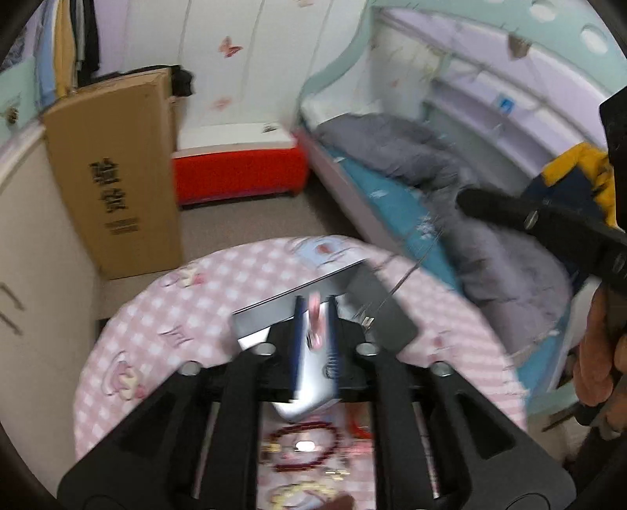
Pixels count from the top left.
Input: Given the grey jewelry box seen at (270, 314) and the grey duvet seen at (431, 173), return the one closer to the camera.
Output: grey jewelry box
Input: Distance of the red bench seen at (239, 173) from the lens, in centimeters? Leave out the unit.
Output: 118.5
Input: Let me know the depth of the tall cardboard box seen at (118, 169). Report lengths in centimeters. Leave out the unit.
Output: 55.4
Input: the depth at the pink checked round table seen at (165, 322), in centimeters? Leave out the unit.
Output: 20.4
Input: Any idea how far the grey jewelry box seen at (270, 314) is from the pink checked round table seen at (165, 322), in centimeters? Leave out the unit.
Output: 12.2
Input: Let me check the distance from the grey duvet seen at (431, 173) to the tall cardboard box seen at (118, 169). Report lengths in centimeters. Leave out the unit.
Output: 124.8
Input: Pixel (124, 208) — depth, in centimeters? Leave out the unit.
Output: 65.8
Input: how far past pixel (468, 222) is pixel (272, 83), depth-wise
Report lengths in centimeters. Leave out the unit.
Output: 45.3
